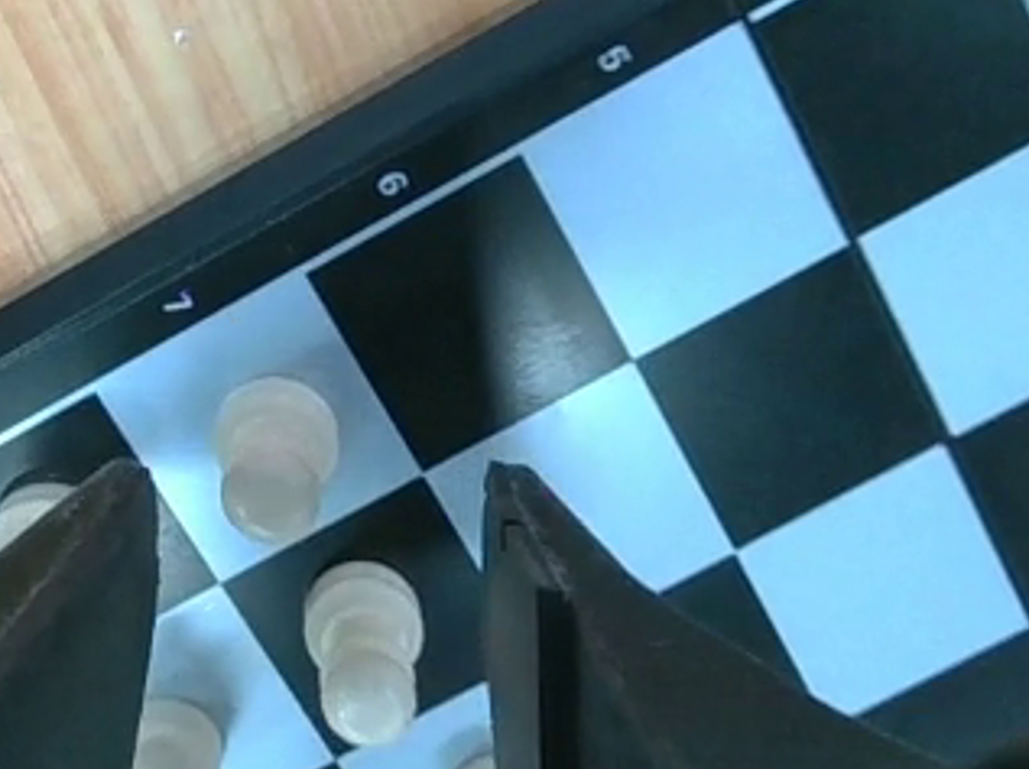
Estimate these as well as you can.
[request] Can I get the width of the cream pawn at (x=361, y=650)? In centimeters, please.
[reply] Around 1.5cm
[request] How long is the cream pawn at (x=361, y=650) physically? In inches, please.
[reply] Around 0.9in
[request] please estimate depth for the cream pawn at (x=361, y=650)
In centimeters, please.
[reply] Around 18.2cm
